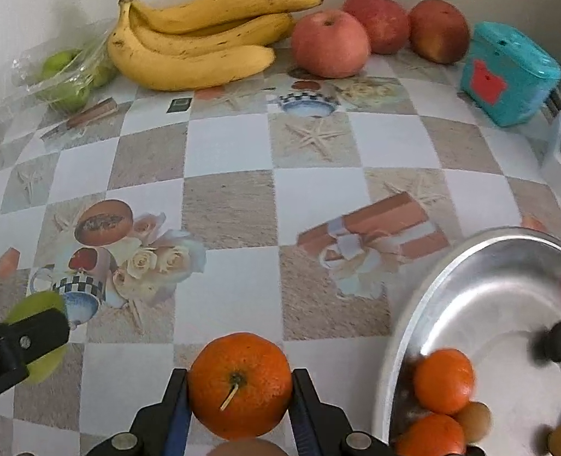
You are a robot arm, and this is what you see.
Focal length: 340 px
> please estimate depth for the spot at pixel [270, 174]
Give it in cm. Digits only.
24.5
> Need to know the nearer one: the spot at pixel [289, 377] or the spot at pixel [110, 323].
spot at pixel [289, 377]
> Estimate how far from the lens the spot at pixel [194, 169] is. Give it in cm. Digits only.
25.0
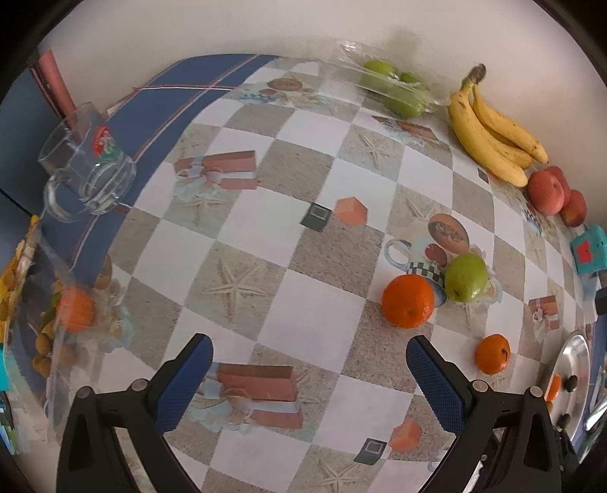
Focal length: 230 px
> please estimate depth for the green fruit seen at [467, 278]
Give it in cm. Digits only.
15.5
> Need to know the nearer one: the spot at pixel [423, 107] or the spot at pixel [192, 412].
spot at pixel [192, 412]
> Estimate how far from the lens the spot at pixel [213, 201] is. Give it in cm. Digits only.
19.7
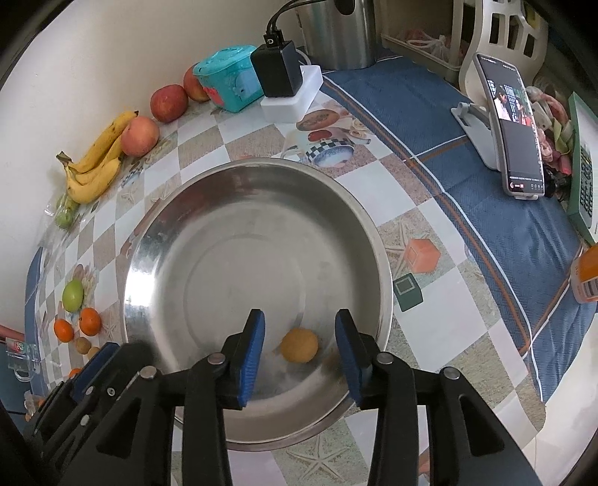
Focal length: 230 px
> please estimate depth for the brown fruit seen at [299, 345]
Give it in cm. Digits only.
14.5
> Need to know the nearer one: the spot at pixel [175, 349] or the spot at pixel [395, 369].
spot at pixel [395, 369]
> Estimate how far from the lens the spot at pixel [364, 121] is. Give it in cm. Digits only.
22.5
